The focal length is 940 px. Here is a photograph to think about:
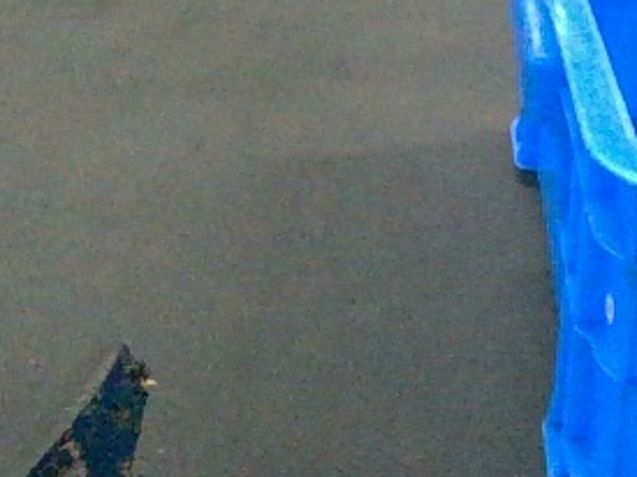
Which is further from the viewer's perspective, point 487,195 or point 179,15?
point 179,15

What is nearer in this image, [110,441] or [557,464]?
[110,441]

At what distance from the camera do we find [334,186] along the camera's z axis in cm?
54.2

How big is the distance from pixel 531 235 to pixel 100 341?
218 millimetres

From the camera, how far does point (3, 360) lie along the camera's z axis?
1.465 feet

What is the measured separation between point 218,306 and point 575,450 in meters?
0.198

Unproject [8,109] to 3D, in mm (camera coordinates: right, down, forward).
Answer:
(-202, -86, 652)

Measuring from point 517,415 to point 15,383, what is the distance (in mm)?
216

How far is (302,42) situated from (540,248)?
0.314m

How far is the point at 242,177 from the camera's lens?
55.9 cm

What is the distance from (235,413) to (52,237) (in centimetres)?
17.4

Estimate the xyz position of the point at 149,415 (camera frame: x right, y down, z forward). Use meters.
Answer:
(-0.068, 0.073, 0.409)

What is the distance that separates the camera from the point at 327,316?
45.0 cm

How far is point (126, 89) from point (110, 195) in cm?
14.1

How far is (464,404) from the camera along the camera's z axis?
39.6cm

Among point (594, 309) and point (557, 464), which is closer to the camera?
point (594, 309)

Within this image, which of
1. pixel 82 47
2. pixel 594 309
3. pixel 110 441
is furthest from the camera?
pixel 82 47

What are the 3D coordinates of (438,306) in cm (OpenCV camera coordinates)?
(5.8, 3.2, 44.8)

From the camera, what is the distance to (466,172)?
1.791 feet

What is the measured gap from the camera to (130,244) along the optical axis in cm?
51.1

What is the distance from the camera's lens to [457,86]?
0.641 metres

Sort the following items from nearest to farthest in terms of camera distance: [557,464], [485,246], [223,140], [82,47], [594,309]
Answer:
1. [594,309]
2. [557,464]
3. [485,246]
4. [223,140]
5. [82,47]

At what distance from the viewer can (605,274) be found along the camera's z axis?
10.39 inches
